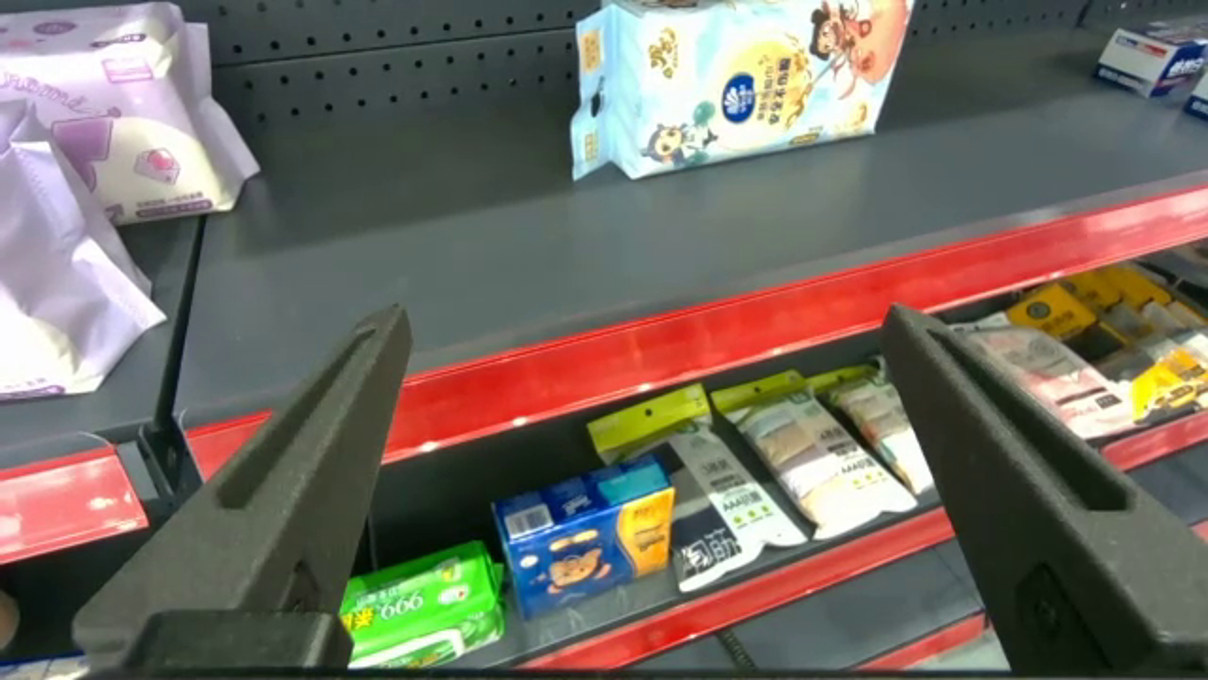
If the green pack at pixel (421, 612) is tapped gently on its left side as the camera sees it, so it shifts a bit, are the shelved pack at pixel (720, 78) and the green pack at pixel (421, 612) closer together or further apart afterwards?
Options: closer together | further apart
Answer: closer together
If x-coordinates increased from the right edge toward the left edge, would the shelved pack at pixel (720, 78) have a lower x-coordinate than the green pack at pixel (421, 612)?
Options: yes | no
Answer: yes
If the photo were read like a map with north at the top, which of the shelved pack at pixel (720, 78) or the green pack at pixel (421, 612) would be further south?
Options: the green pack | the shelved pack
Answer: the green pack
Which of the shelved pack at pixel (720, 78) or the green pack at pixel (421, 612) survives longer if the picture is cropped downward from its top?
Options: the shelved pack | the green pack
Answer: the green pack
